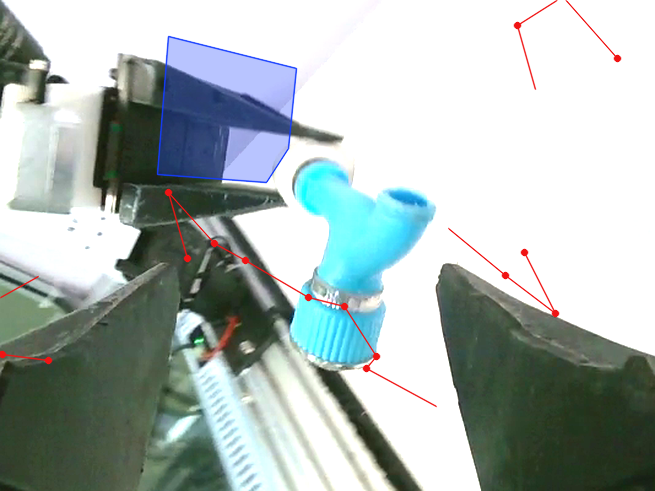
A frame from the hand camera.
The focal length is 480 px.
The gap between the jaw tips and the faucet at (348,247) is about 1.4 inches.
